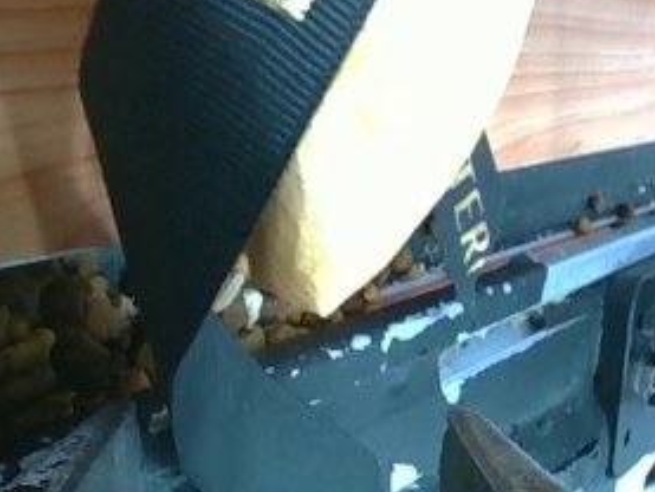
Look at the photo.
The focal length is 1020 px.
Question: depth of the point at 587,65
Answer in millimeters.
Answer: 290 millimeters

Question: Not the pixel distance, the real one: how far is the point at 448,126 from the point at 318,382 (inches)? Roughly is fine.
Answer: 4 inches

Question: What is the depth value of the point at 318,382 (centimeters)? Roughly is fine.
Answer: 20 centimeters

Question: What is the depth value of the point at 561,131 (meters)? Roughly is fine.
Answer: 0.28 meters

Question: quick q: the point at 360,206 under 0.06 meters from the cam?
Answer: no

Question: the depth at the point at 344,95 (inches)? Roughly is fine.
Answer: 4 inches

